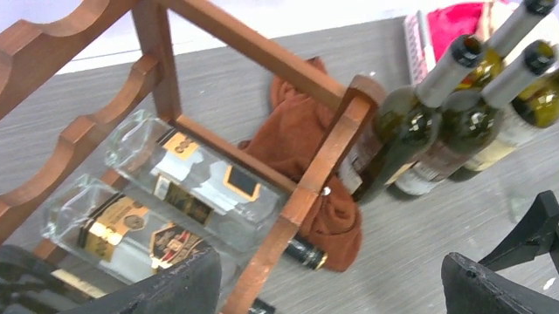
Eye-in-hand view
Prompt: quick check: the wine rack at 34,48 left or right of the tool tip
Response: left

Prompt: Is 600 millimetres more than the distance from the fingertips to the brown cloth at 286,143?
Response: yep

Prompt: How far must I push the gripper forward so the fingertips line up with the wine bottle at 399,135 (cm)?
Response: about 22.9 centimetres

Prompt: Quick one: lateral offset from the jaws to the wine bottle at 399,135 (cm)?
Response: right by 6.8 centimetres

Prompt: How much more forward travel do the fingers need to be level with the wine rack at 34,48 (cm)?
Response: about 15.4 centimetres

